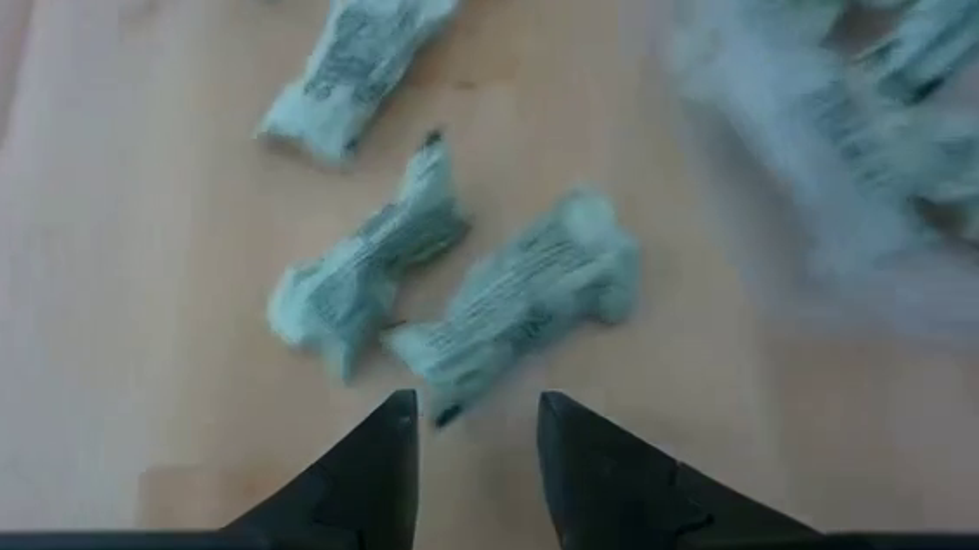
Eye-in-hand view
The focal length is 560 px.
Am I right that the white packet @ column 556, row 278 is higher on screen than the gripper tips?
yes
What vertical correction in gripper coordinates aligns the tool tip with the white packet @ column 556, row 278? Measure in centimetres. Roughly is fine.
up by 2 cm
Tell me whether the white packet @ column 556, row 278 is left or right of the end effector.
right
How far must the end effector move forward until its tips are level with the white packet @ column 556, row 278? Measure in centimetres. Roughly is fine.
2 cm
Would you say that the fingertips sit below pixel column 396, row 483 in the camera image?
no
